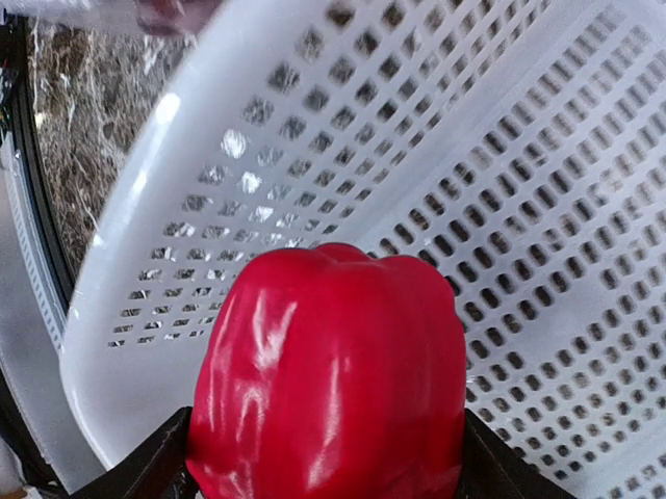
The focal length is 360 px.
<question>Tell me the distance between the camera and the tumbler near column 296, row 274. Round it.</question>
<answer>I don't see a tumbler.</answer>
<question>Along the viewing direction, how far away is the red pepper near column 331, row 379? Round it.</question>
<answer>I'd say 0.06 metres.</answer>
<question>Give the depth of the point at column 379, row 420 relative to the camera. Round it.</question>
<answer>Roughly 0.06 metres from the viewpoint.</answer>
